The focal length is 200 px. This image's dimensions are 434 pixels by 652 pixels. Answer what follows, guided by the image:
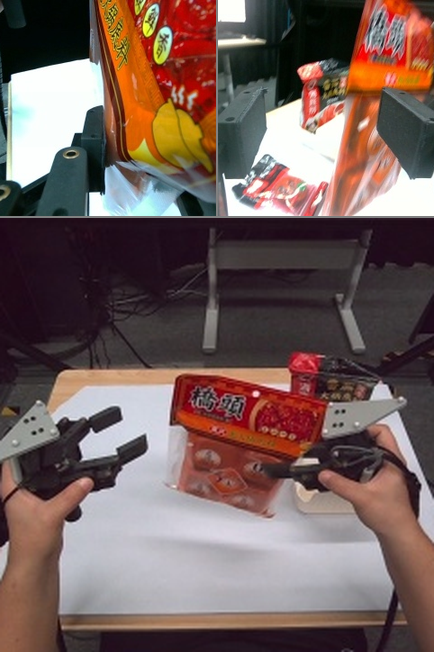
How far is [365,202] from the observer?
24.4cm

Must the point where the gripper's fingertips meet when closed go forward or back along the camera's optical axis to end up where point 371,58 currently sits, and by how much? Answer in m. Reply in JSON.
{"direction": "forward", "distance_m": 0.054}

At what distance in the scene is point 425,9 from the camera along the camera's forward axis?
100.7 cm

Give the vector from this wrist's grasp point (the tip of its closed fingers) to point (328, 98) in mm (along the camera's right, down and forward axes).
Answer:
(8, -19, 387)

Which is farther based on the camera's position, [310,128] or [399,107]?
[310,128]

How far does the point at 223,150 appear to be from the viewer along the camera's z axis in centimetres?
7.2

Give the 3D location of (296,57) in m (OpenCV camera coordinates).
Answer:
(-0.234, -0.402, 1.532)

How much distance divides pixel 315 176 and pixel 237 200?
0.523 ft

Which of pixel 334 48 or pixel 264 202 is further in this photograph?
pixel 334 48

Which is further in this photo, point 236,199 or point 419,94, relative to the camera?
point 236,199

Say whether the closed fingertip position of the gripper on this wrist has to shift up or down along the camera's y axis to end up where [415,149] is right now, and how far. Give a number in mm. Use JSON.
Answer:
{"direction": "down", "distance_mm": 21}

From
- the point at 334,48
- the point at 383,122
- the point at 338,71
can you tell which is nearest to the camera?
the point at 383,122

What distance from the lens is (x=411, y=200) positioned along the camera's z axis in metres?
0.40

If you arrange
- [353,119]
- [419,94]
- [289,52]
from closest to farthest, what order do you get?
[353,119] → [419,94] → [289,52]

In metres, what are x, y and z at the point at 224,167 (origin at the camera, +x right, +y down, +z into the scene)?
(-0.041, 0.024, 0.076)

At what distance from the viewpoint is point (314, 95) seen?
1.508ft

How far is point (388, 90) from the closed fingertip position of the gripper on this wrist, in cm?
3.7

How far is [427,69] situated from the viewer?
24.3cm

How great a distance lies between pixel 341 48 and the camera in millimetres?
1388

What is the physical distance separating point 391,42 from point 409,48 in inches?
1.45

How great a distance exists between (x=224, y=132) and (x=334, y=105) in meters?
0.45

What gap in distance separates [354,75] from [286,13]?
2.85 meters

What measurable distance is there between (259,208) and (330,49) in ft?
4.19

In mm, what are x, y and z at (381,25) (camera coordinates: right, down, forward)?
(43, -65, 157)

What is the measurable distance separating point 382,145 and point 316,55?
55.07 inches

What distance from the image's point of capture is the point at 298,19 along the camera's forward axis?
142.8cm

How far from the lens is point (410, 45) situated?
20.3 cm
